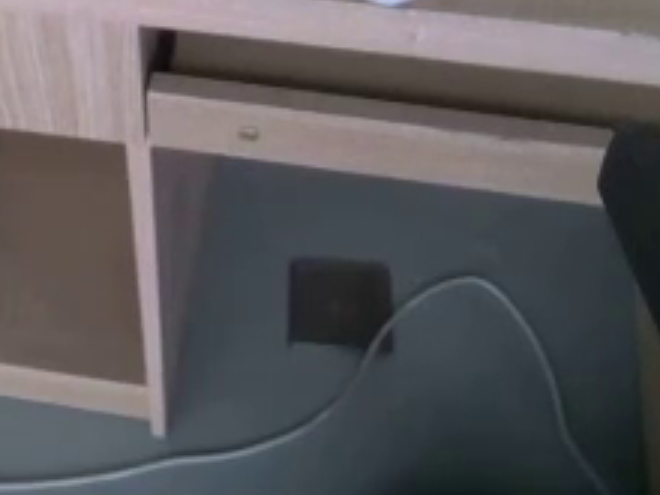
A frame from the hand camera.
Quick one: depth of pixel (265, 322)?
107.8 centimeters.
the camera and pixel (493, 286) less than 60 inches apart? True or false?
True
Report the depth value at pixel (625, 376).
I'd say 111.6 centimeters.
